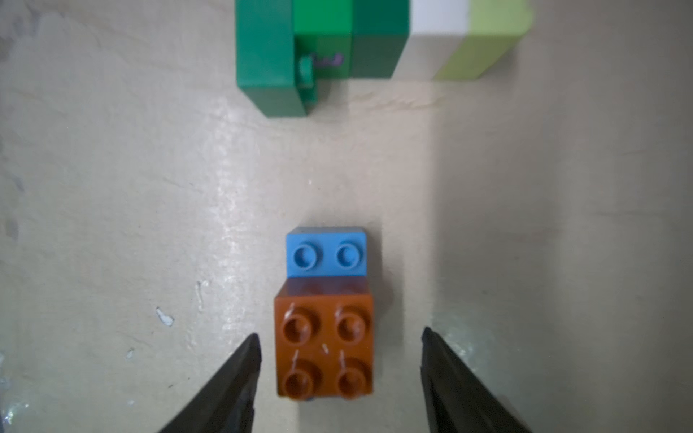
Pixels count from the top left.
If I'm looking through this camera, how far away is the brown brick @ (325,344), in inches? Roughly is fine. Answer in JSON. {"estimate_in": 3}
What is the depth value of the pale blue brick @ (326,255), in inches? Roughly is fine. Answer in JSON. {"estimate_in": 4}
